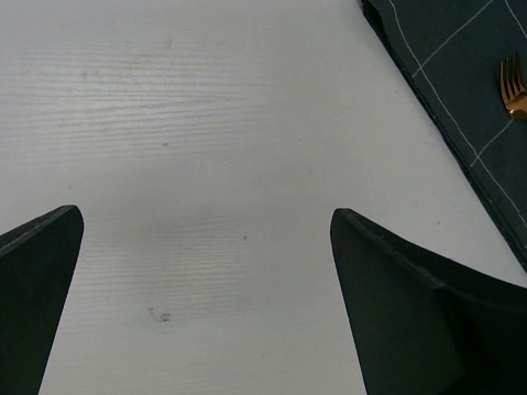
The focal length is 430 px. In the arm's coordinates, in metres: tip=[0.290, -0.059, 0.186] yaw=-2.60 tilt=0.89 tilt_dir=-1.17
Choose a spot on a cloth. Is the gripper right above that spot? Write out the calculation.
Cloth: pixel (491, 15)
Going straight down, the gripper lands at: (176, 187)
Error right in the image: about 0.249 m
Error up in the image: about 0.138 m
Image right, in the arm's axes = (cos(yaw), sin(yaw)) = (cos(-2.60), sin(-2.60)) = (-0.857, -0.516)
Image up, in the arm's axes = (-sin(yaw), cos(yaw)) = (0.516, -0.857)
Move = error right * image right + error up * image up = 0.249 * (-0.857, -0.516) + 0.138 * (0.516, -0.857) = (-0.142, -0.247) m
Goal = tip + move = (0.290, -0.059) + (-0.142, -0.247) = (0.148, -0.306) m
Distance to move = sqrt((-0.142)^2 + (-0.247)^2) = 0.285 m
Lined up (within 0.02 m)? 0.285 >= 0.02, so no
